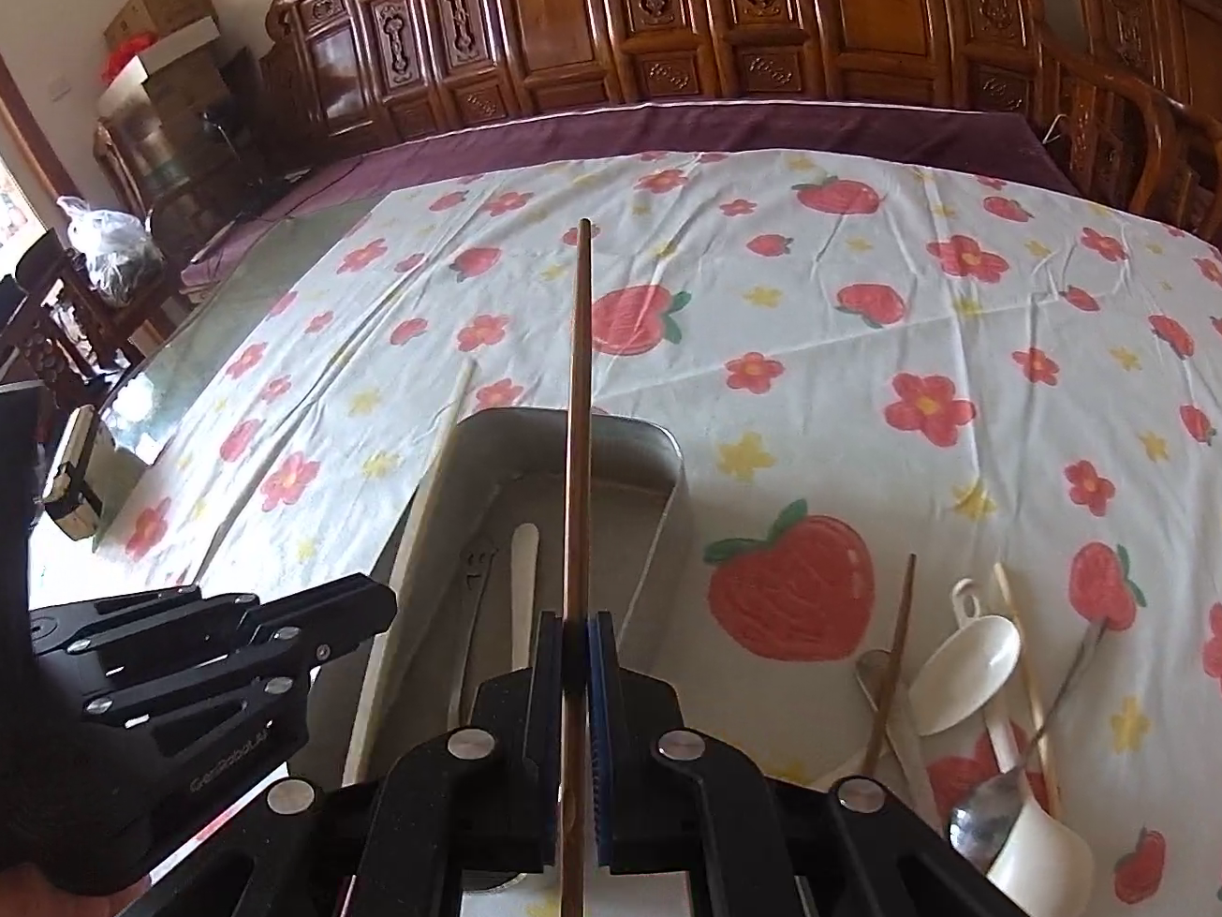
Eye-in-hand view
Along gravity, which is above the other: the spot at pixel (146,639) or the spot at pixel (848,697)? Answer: The spot at pixel (146,639).
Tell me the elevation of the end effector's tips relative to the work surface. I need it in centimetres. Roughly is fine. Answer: 12 centimetres.
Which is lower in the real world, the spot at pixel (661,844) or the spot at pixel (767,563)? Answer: The spot at pixel (767,563).
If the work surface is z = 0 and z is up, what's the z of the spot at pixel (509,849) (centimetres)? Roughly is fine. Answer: 17 centimetres.
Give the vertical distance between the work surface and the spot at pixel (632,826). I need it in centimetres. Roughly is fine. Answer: 16 centimetres.
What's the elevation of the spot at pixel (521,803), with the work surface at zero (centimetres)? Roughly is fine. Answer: 17 centimetres.
